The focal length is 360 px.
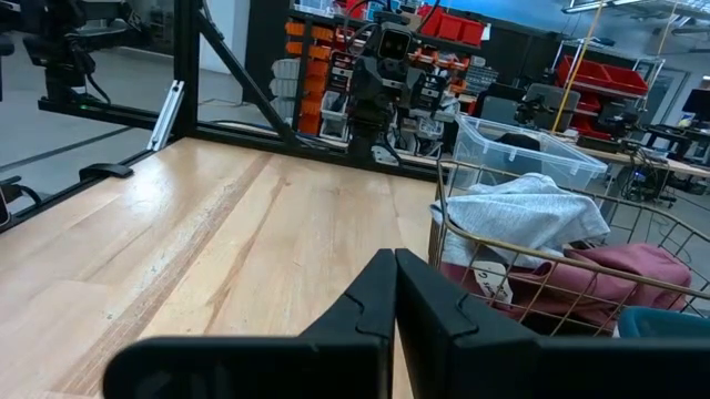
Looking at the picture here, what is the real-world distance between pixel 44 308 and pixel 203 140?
0.524 m

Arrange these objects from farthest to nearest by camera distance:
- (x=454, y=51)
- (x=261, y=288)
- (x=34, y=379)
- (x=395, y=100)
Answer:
1. (x=454, y=51)
2. (x=395, y=100)
3. (x=261, y=288)
4. (x=34, y=379)

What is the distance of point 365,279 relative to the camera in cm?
8.2

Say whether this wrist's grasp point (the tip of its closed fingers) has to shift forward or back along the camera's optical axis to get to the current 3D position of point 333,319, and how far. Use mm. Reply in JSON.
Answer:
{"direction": "back", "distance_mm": 46}

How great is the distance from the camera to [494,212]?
344 millimetres

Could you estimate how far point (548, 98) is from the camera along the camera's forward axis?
2762mm

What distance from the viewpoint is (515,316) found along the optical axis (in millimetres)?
331

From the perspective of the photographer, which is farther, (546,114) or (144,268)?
(546,114)

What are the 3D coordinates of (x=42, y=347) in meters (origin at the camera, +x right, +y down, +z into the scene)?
(-0.218, 0.101, 0.245)

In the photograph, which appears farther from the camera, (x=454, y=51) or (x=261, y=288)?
(x=454, y=51)

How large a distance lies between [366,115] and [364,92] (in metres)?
0.162

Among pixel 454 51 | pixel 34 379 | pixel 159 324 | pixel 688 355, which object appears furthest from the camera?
pixel 454 51

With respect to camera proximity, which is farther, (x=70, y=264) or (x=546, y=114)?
(x=546, y=114)

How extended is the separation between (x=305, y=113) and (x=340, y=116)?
1.845 ft

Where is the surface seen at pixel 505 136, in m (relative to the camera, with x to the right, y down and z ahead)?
(0.238, -0.105, 0.577)

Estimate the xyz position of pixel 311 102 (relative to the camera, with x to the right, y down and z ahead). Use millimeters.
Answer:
(-377, -794, 2868)

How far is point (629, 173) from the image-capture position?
2652mm

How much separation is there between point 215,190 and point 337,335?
518mm

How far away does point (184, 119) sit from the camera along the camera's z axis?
0.724 m

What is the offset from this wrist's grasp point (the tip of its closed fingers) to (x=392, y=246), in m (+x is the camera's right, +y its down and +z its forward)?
(0.035, 0.041, 0.366)

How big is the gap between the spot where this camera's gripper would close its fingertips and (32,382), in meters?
0.260

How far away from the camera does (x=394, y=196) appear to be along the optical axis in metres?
0.649

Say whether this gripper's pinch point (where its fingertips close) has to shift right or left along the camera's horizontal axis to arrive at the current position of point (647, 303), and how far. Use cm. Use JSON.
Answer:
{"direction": "right", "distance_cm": 23.6}

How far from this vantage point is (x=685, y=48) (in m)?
4.153

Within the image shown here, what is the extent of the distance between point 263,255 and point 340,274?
0.088 meters

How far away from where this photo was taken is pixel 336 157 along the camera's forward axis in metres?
0.756

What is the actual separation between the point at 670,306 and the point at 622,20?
5410mm
